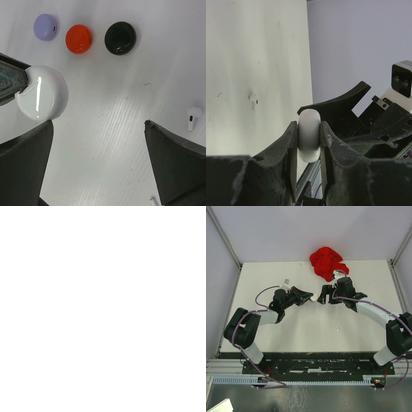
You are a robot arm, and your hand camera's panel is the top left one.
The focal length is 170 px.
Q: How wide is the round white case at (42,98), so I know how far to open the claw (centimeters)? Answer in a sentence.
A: Measured across, the round white case at (42,98) comes to 3.5cm.
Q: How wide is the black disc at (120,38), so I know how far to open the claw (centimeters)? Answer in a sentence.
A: Measured across, the black disc at (120,38) comes to 4.9cm.
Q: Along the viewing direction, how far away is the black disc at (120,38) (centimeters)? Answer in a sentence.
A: Relative to the camera, the black disc at (120,38) sits at a depth of 24.9cm.
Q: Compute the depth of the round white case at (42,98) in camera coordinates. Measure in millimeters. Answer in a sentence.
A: The camera is separated from the round white case at (42,98) by 136mm.
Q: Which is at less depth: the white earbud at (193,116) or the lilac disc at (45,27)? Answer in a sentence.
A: Of the two, the white earbud at (193,116) and the lilac disc at (45,27), the one nearest the camera is the white earbud.
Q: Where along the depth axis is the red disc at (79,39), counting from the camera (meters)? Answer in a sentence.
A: Seen from the camera, the red disc at (79,39) lies at a depth of 0.281m.
